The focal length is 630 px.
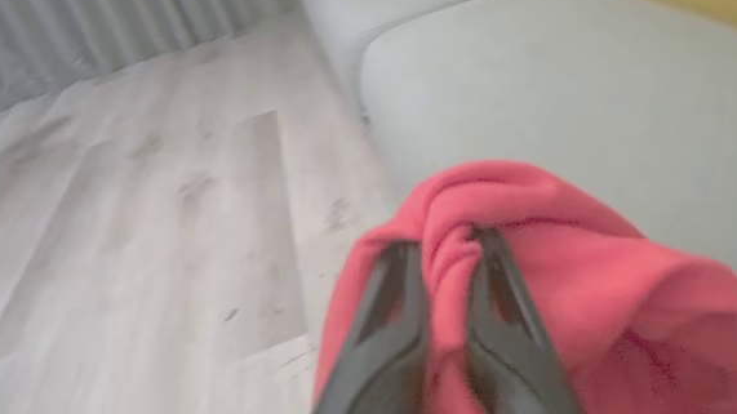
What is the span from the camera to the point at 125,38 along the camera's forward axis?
3420 mm

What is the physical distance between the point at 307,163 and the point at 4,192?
1234 mm

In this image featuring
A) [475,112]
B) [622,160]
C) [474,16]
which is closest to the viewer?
[622,160]

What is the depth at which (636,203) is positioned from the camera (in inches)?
24.15

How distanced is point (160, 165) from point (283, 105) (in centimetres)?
45.5

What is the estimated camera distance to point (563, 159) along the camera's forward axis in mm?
724

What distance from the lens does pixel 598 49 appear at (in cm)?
95.5

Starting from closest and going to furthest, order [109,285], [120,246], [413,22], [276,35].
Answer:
[413,22], [109,285], [120,246], [276,35]

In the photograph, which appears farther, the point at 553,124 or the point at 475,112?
the point at 475,112

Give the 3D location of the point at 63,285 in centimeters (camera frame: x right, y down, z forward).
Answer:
(-74.3, 19.3, 163.7)

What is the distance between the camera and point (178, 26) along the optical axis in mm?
3442

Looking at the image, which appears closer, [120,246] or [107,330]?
[107,330]

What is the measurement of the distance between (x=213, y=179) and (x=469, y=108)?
44.92 inches

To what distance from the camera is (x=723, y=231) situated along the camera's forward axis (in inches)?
21.66

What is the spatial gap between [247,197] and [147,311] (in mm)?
426

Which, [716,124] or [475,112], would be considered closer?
[716,124]

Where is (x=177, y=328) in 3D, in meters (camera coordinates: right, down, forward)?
(-0.384, 0.246, 1.336)

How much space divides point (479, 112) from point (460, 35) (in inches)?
13.71

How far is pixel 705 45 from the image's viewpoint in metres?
0.863

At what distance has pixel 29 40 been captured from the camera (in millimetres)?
3351

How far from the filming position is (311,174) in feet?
5.677

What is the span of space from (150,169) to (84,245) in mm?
407

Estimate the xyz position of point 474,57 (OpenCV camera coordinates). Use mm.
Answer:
(185, -262, 1082)
